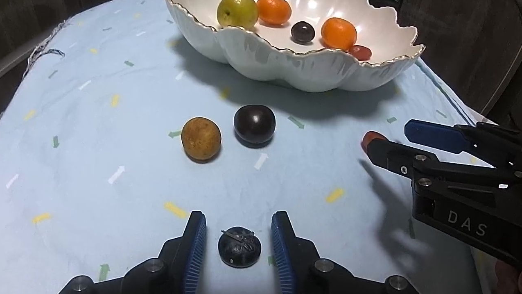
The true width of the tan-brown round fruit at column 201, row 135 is 2.5 centimeters.
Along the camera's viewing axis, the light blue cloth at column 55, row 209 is 12.8 centimeters out.
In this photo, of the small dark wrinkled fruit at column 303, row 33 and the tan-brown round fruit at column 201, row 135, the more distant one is the small dark wrinkled fruit.
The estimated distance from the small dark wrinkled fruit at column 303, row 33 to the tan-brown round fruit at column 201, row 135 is 19.0 centimeters.
